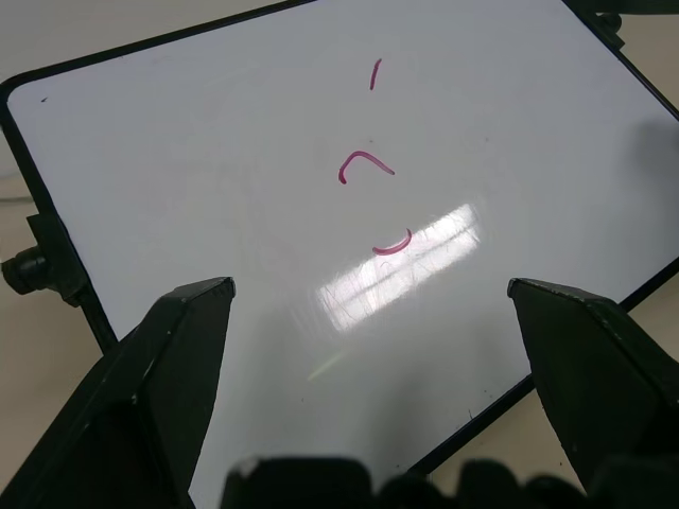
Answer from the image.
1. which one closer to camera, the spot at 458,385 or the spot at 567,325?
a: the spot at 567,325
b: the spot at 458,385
a
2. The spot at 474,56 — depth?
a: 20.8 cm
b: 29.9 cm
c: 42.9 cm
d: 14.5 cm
a
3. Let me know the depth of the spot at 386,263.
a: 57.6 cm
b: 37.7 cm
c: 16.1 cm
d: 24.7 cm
c
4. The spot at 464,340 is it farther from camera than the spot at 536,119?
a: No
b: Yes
a
